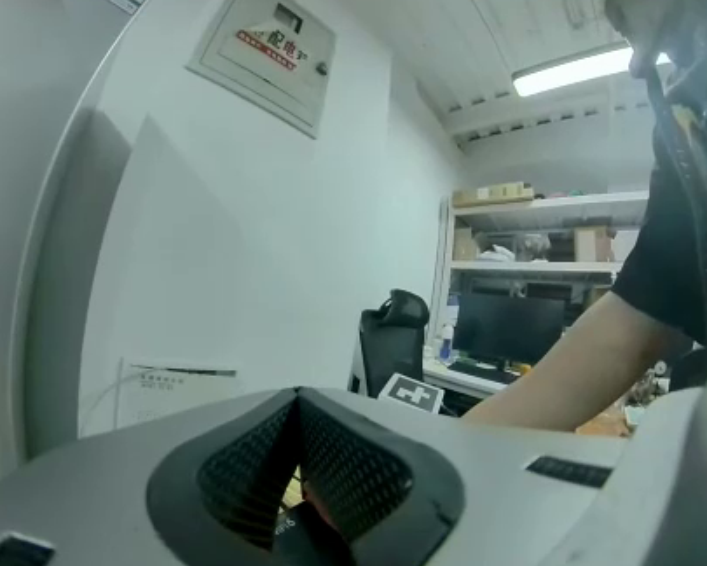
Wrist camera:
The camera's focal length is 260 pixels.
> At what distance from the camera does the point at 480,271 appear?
199.3cm
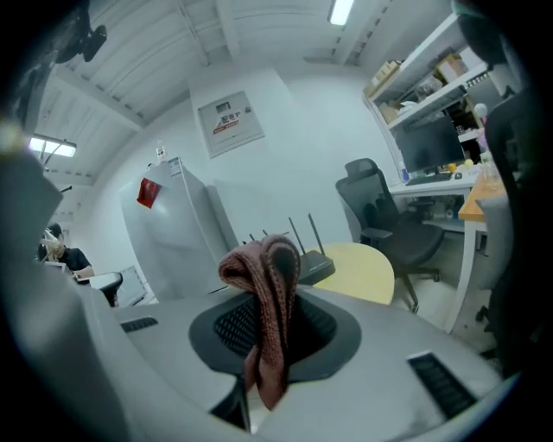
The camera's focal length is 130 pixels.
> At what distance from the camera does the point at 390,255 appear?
65.8cm
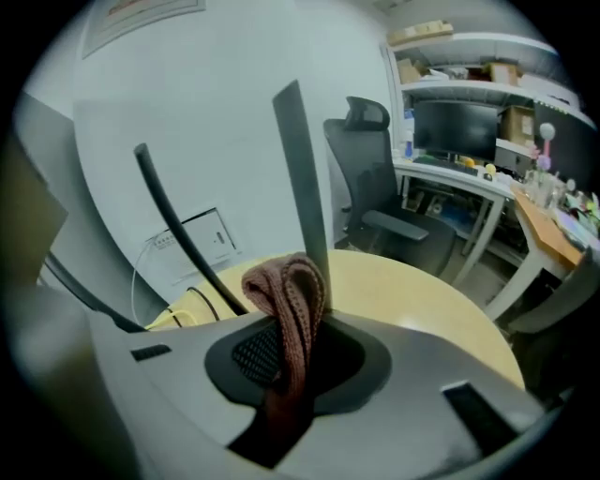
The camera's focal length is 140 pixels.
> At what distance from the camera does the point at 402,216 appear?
73.8cm
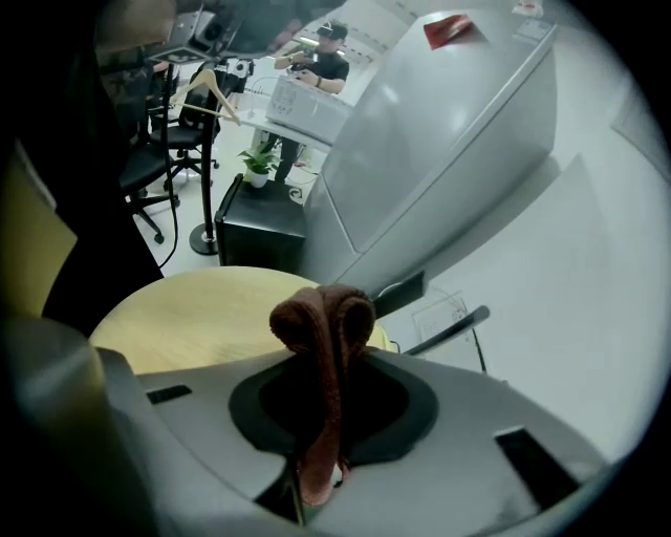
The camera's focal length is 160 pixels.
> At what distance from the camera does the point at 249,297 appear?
22.9cm
